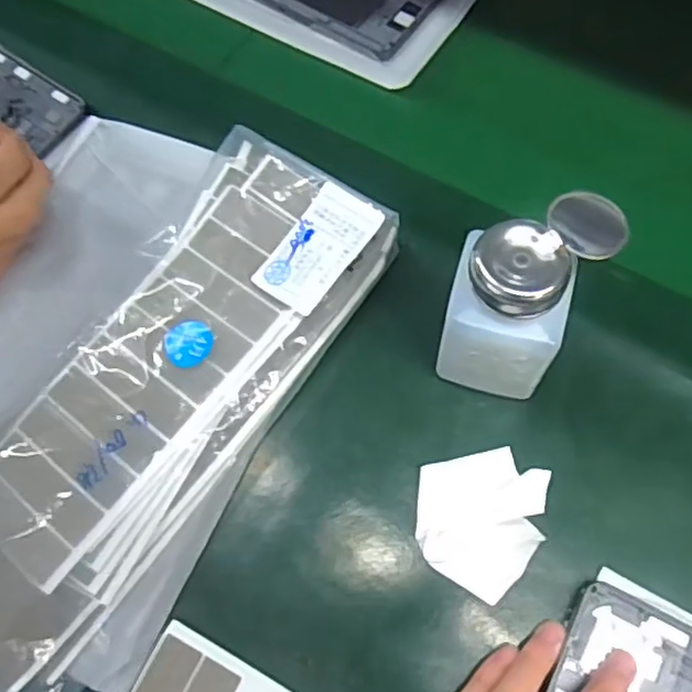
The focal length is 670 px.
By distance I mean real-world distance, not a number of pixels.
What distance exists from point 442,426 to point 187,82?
11.26 inches

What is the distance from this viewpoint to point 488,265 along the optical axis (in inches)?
10.81

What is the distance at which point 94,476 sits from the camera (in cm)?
32.1

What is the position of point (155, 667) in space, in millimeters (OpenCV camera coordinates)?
(-92, 155, 322)

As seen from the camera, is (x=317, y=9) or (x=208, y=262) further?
(x=317, y=9)

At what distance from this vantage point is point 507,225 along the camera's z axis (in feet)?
0.90

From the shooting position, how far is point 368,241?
1.157 ft

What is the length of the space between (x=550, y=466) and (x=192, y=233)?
231 millimetres

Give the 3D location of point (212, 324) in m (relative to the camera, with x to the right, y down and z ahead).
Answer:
(-0.071, -0.011, 0.352)

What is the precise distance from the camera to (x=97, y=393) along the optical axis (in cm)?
34.0

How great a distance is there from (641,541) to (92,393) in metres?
0.29

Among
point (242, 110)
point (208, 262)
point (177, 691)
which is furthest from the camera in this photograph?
point (242, 110)

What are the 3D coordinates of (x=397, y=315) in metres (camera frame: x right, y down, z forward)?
(0.029, -0.017, 0.376)

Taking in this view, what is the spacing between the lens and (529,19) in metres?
0.57

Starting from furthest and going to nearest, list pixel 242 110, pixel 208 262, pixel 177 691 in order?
pixel 242 110 → pixel 208 262 → pixel 177 691

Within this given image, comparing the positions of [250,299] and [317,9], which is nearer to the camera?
[250,299]

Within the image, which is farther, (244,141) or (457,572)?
(244,141)

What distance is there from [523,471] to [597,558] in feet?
0.18

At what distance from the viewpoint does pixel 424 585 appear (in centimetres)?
32.7

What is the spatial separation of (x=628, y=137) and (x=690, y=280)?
4.03 inches

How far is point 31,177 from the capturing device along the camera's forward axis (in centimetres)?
37.4

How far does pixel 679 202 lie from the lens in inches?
16.24

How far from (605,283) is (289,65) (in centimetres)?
25.5
